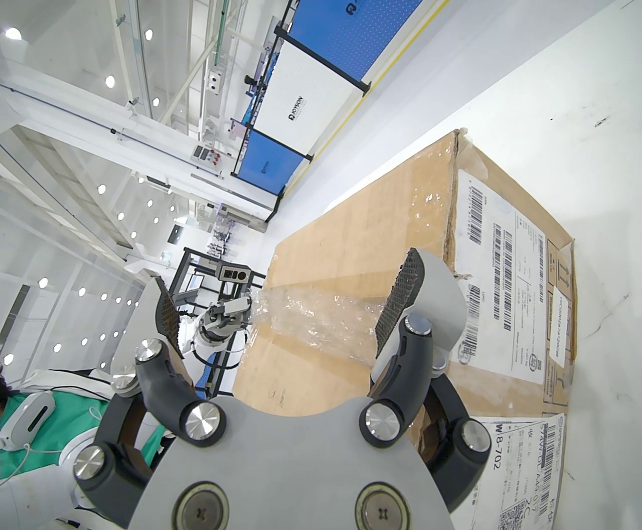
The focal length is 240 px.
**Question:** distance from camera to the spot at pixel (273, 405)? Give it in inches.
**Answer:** Approximately 9 inches.

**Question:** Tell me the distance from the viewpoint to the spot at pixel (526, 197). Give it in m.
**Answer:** Approximately 0.15 meters.

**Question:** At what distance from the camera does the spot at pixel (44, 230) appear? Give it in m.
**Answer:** Approximately 3.89 meters.

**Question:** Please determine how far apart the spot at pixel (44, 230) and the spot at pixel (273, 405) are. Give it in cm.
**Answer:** Approximately 587 centimeters.

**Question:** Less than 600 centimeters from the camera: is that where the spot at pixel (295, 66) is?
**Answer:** Yes.

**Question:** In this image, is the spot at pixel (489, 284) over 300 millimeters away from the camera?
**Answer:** No.

